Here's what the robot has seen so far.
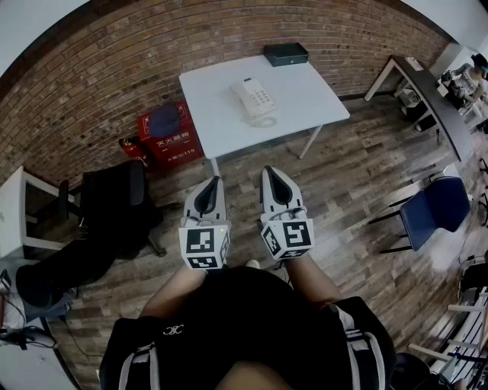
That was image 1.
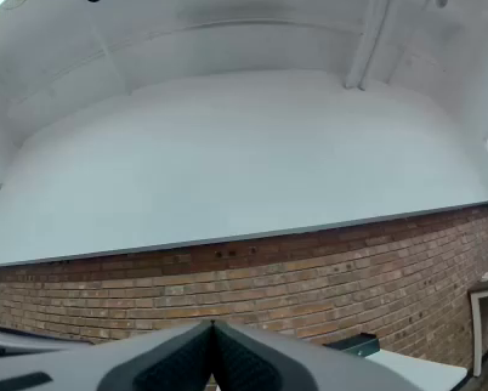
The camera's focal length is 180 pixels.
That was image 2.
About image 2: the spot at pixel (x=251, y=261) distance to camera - 962 mm
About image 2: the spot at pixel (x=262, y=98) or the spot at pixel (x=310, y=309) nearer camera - the spot at pixel (x=310, y=309)
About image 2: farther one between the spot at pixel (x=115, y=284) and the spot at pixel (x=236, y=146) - the spot at pixel (x=236, y=146)
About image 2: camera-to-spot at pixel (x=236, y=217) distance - 948 mm
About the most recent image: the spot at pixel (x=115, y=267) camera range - 893 mm
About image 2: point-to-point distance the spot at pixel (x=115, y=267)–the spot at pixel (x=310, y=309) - 1161 mm
